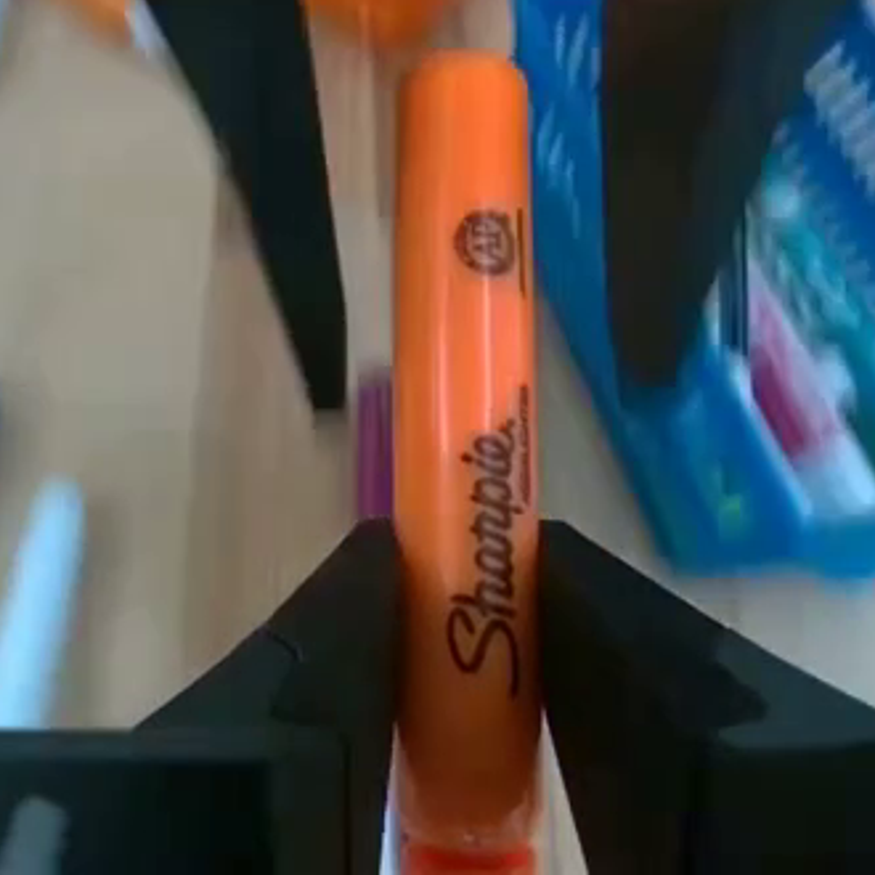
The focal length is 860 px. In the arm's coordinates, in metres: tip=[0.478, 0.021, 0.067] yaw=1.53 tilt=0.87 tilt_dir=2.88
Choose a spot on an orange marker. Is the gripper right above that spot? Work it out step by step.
Orange marker: pixel (465, 399)
Going straight down, the gripper lands at: (468, 550)
Error right in the image ≈ -0.006 m
Error up in the image ≈ 0.012 m
Image right, in the arm's axes = (cos(yaw), sin(yaw)) = (cos(1.53), sin(1.53)) = (0.041, 0.999)
Image up, in the arm's axes = (-sin(yaw), cos(yaw)) = (-0.999, 0.041)
Move = error right × image right + error up × image up = -0.006 × (0.041, 0.999) + 0.012 × (-0.999, 0.041) = (-0.012, -0.006) m
Target = tip + move = (0.478, 0.021) + (-0.012, -0.006) = (0.466, 0.015) m
Length of the move = √((-0.012)² + (-0.006)²) = 0.013 m
Lined up (within 0.02 m)? 0.013 < 0.02, so yes
